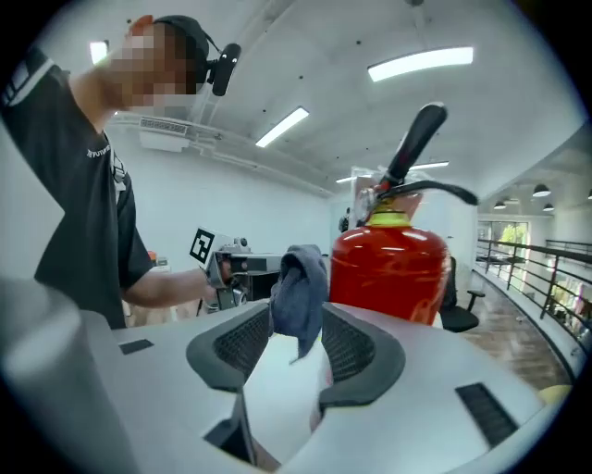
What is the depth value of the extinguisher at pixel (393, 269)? 0.09 m
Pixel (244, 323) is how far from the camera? 0.08 m
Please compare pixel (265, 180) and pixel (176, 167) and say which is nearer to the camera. Pixel (176, 167)
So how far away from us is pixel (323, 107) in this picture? 2.31 m
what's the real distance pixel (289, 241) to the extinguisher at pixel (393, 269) 4.60 m
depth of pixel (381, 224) 0.12 m
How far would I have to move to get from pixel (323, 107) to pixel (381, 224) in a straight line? 3.51 m
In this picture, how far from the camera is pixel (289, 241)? 4.69 m
